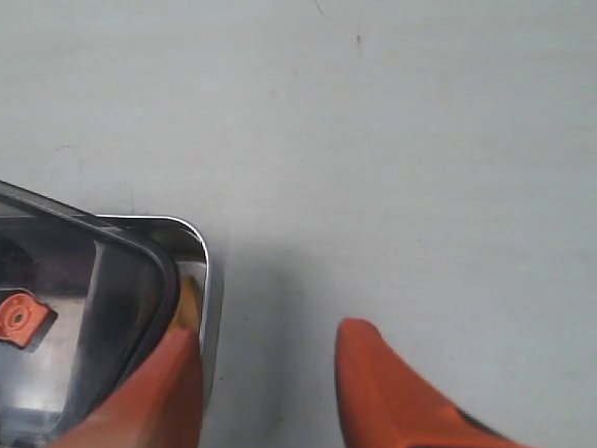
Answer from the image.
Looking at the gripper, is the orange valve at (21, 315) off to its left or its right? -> Left.
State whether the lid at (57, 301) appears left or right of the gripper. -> Left.
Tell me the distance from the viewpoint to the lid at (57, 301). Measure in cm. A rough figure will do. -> Around 33 cm.
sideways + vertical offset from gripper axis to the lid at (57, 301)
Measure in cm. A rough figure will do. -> Left by 13 cm; down by 9 cm.
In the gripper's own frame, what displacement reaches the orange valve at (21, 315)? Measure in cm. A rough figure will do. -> Left by 16 cm; down by 10 cm; forward by 19 cm.
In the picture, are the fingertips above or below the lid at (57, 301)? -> Below.
